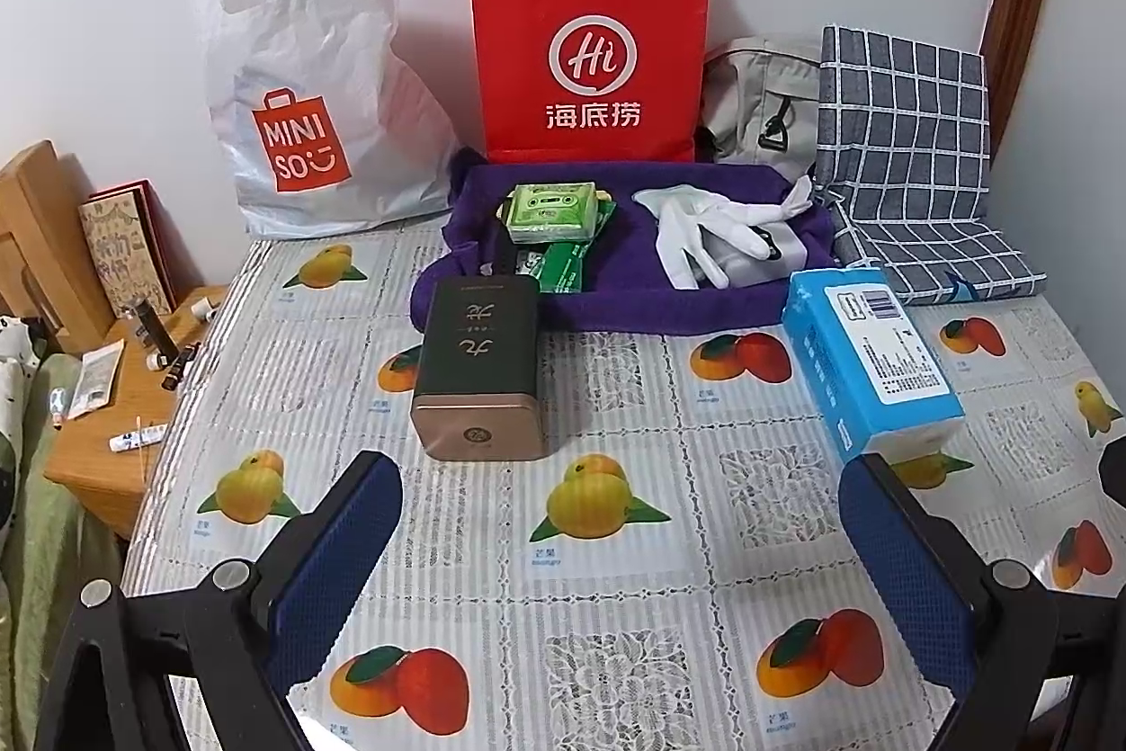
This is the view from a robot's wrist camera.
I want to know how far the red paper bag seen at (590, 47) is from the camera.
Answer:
~49.8cm
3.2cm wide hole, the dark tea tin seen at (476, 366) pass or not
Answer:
no
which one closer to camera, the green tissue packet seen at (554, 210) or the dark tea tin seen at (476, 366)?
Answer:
the dark tea tin
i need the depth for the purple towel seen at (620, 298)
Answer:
~43.3cm
